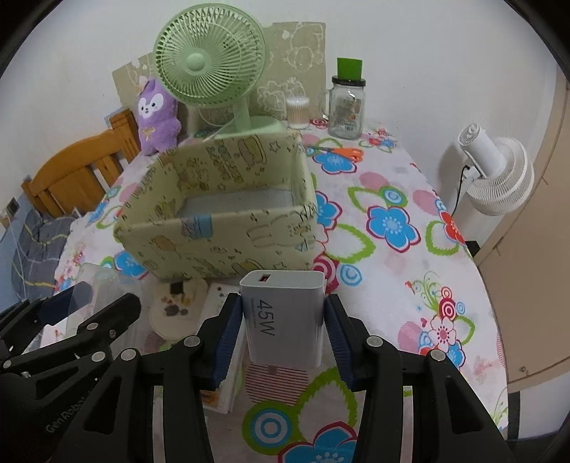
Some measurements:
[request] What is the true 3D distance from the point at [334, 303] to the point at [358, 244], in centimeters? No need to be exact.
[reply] Looks like 17 cm.
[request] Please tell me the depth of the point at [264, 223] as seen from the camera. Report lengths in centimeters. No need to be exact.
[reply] Looks like 17 cm.
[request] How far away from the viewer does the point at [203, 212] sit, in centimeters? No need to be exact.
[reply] The depth is 30 cm.
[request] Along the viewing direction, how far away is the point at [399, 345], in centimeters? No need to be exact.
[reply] Looks like 18 cm.
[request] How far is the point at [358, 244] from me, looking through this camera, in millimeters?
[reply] Maybe 260 mm.
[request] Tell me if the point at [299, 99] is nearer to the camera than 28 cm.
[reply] No.
